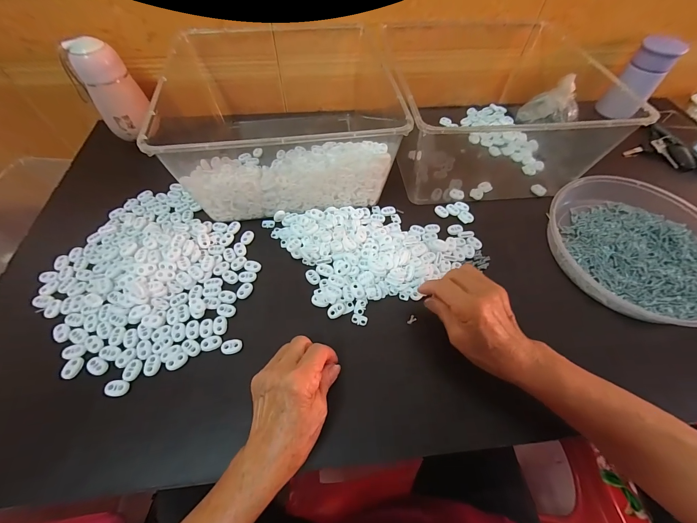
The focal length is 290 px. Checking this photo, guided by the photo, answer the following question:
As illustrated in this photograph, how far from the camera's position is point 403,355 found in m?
0.359

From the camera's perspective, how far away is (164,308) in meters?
0.353

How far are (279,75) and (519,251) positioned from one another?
512 mm

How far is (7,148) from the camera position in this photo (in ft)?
1.999

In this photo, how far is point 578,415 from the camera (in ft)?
0.840

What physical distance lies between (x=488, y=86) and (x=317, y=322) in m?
0.611

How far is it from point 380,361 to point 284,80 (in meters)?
0.525

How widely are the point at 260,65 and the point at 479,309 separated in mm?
548

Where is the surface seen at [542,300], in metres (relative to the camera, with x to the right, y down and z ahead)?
(0.252, 0.050, 0.383)

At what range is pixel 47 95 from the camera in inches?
21.95

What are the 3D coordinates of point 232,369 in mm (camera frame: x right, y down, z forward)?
(-128, 118, 324)

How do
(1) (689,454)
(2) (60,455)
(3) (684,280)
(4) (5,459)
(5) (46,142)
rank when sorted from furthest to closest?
1. (5) (46,142)
2. (2) (60,455)
3. (4) (5,459)
4. (3) (684,280)
5. (1) (689,454)

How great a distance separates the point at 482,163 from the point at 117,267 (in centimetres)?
57.7

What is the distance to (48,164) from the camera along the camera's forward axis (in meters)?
0.627

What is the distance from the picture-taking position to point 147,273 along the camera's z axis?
0.365 metres

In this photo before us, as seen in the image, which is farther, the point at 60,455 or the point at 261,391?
the point at 60,455

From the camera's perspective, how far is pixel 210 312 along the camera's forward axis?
35.6 cm

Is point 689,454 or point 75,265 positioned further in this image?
point 75,265

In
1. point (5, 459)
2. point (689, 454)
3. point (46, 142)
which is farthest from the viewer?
point (46, 142)

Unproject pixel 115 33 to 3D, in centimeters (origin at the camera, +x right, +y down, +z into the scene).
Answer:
(-37.9, -37.1, 47.9)

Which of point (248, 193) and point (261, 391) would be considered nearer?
point (261, 391)

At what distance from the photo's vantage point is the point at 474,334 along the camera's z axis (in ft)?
0.910

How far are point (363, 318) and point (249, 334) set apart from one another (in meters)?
0.135
